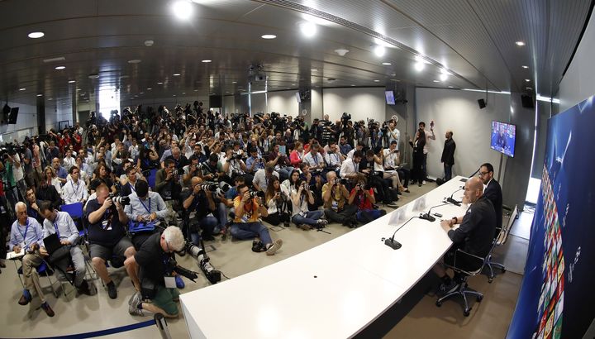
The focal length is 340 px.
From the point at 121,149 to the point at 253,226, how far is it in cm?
465

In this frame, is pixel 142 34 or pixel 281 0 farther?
pixel 142 34

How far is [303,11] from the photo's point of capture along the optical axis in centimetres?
319

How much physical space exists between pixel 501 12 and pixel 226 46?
3591 millimetres

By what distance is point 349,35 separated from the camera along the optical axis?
14.0 ft

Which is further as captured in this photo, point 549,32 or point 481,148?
point 481,148

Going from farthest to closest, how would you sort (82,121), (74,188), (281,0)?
(82,121), (74,188), (281,0)

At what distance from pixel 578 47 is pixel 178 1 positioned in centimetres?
366

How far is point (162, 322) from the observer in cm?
258

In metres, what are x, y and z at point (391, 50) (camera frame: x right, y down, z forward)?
(1.42, -1.81, 5.17)

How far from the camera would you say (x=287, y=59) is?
645cm

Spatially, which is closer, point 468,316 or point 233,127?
point 468,316

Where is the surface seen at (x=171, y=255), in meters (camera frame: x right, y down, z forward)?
(-1.38, 0.94, 3.74)

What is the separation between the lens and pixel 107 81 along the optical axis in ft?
28.2

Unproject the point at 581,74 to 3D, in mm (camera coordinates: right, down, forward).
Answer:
(2251, -750, 2705)

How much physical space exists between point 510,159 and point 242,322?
9354 mm

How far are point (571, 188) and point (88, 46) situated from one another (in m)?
5.12

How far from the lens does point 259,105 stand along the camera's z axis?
846 inches

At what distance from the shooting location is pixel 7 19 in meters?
2.84

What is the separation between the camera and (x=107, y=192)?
4.42m

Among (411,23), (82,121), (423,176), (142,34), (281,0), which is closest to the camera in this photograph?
(281,0)

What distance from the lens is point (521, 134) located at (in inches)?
340

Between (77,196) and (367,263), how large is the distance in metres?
5.32
